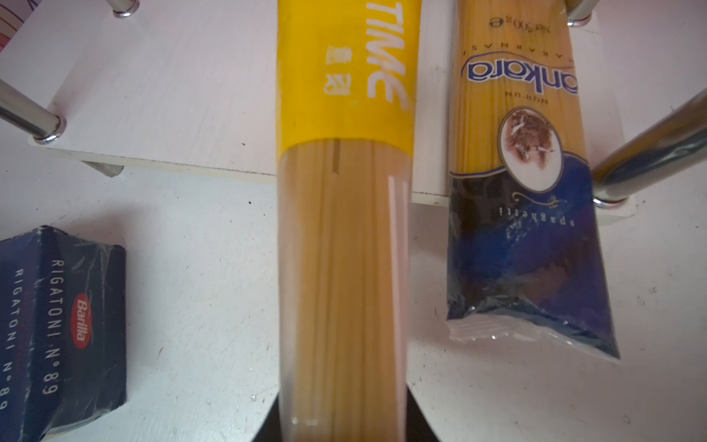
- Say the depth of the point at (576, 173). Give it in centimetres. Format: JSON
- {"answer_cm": 14.7}
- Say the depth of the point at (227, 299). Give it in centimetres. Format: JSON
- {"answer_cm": 23.0}
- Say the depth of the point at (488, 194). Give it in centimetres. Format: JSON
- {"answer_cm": 14.3}
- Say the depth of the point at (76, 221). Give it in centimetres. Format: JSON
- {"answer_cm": 27.4}
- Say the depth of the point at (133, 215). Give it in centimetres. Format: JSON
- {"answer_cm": 26.9}
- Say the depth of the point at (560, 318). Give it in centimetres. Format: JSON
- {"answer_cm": 12.2}
